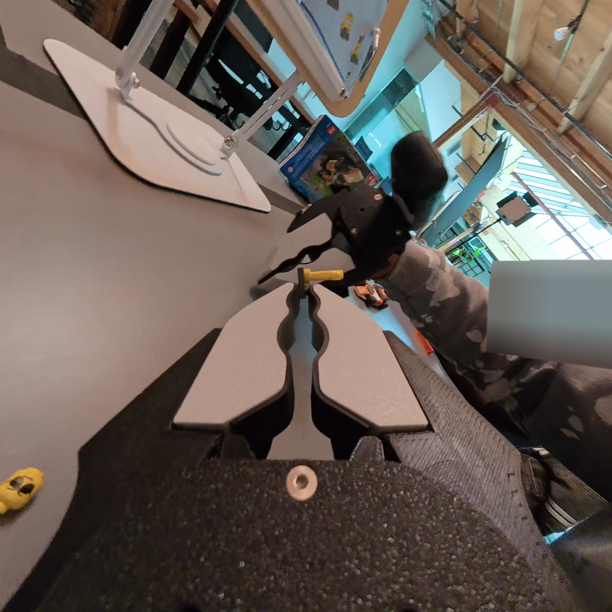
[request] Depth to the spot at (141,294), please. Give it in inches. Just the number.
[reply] 6.5
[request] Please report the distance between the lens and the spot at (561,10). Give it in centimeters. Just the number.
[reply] 303.1
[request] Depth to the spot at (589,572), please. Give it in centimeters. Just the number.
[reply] 20.8
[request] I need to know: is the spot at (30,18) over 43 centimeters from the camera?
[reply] No.
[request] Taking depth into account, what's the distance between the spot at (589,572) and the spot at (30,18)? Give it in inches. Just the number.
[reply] 26.5
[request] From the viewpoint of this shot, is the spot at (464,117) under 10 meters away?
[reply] Yes.
